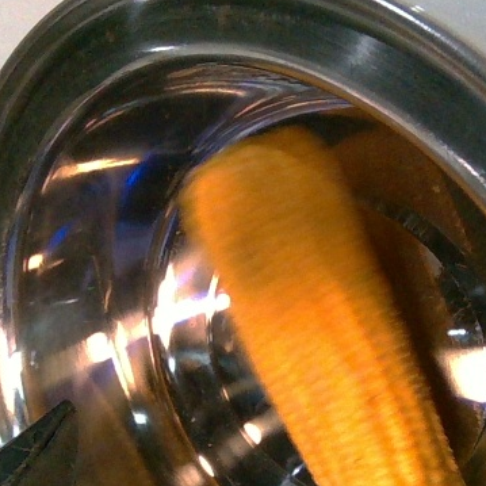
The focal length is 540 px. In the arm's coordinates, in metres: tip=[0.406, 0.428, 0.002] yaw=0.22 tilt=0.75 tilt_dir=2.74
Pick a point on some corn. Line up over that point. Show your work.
Corn: pixel (337, 379)
Spot straight below the gripper: (457, 348)
Offset right in the image ≈ -0.021 m
Offset up in the image ≈ -0.005 m
Image right, in the arm's axes = (cos(yaw), sin(yaw)) = (cos(0.22), sin(0.22)) = (0.976, 0.218)
Image up, in the arm's axes = (-sin(yaw), cos(yaw)) = (-0.218, 0.976)
Move = offset right × image right + offset up × image up = -0.021 × (0.976, 0.218) + (-0.005) × (-0.218, 0.976) = (-0.019, -0.009) m
Goal = tip + move = (0.406, 0.428) + (-0.019, -0.009) = (0.387, 0.419) m
Distance to move = √((-0.019)² + (-0.009)²) = 0.021 m
Lined up before the move (within 0.02 m)? 0.021 ≥ 0.02, so no
